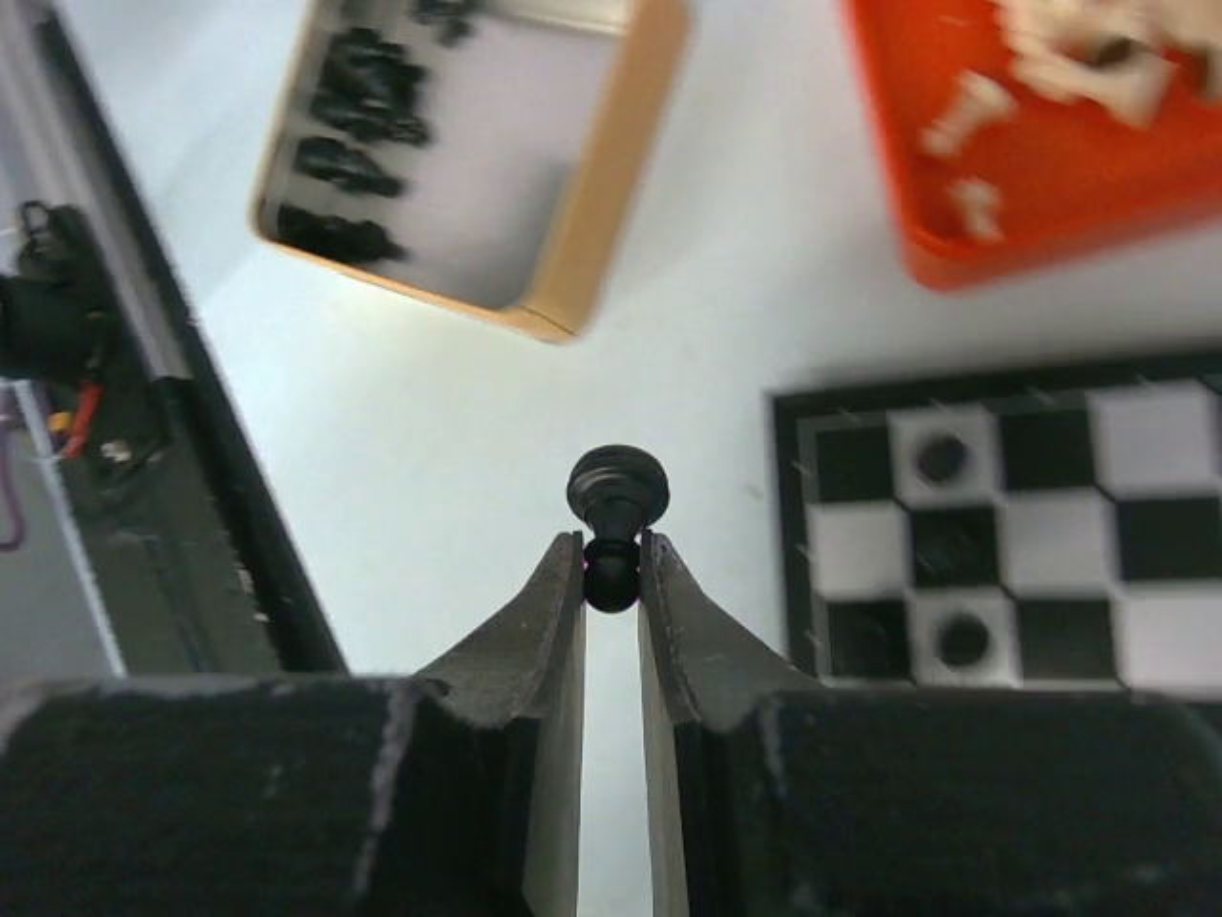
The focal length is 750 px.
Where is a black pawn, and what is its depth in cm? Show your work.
Position in the image: (615, 501)
Endpoints: (618, 446), (618, 612)
Span in the image = 612 - 446 = 166 px
True span: about 3.3 cm
Depth = focal length * true span / span in the image = 750 * 3.3 / 166 = 14.9 cm
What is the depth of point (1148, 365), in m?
0.268
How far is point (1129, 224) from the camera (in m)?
0.258
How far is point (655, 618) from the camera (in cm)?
9.8
